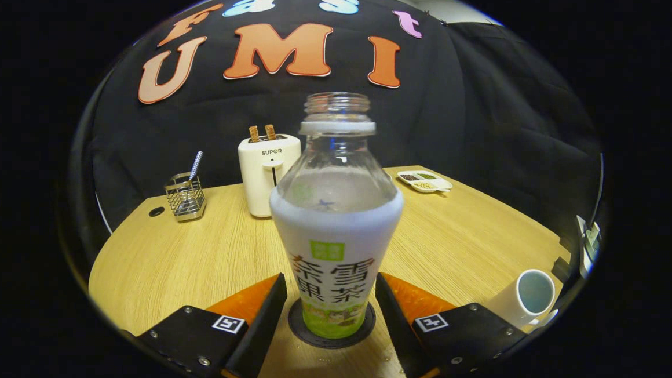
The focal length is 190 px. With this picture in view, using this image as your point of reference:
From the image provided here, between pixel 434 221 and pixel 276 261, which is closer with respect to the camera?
pixel 276 261

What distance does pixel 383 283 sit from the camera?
0.120 m

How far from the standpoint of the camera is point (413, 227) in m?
0.340

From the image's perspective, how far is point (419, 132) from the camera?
0.814m

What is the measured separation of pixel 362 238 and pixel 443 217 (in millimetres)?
387

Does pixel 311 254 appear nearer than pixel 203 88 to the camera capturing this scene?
Yes

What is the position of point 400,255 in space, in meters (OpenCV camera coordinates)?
(0.102, 0.119, 0.269)

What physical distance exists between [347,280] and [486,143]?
1207 millimetres

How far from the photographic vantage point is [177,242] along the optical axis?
24.3 centimetres

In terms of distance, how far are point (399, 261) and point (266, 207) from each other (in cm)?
25.6

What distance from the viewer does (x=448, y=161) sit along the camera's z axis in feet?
3.238

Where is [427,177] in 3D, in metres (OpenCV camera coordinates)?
(0.319, -0.049, 0.610)

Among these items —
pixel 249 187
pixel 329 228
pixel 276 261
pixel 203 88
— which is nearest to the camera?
pixel 329 228

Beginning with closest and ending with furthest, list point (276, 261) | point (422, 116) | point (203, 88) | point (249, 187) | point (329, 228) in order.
point (329, 228) → point (276, 261) → point (249, 187) → point (203, 88) → point (422, 116)

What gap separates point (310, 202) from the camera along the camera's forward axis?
2.85 inches

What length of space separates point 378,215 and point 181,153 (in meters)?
0.650

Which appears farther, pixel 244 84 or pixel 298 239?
pixel 244 84

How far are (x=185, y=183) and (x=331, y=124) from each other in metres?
0.373

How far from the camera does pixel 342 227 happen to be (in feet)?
0.224

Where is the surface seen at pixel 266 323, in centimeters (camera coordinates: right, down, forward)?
(-4.0, 8.9, 7.8)

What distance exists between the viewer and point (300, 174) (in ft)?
0.265

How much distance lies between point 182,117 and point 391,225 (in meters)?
0.658

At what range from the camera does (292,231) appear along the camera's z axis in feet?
0.245
